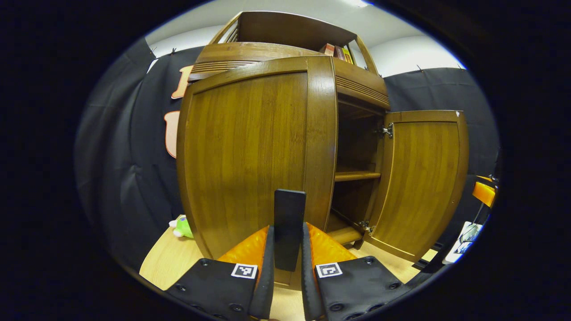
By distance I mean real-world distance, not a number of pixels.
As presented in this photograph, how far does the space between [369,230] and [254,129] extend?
0.531m

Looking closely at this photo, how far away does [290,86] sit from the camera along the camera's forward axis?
160 millimetres

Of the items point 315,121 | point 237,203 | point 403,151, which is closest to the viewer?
point 315,121

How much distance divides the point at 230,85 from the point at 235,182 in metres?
0.167

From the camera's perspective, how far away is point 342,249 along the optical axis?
76 mm

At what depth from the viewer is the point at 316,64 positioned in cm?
14.4

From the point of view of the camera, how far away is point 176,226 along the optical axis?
1.367ft

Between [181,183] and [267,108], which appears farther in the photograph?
[181,183]

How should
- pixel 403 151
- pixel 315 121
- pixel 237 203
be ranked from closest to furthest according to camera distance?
pixel 315 121 < pixel 237 203 < pixel 403 151

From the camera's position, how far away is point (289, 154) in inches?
6.78

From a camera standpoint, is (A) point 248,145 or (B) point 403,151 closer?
(A) point 248,145

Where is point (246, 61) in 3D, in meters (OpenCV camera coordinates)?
(-0.083, -0.249, 0.228)

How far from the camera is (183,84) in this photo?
1.888 ft

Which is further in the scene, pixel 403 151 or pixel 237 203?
pixel 403 151

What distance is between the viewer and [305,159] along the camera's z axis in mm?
165

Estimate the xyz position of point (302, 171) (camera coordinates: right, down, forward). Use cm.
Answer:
(2.2, 1.2, 16.8)

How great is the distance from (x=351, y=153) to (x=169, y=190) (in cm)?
102.4

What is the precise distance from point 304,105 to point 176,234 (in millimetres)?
671

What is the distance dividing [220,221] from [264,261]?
0.190 metres

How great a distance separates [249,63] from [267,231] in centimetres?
34.2

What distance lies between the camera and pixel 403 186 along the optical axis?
1.000 ft

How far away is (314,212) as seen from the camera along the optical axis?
0.164 m

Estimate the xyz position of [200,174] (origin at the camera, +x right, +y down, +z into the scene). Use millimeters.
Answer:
(-145, 23, 215)
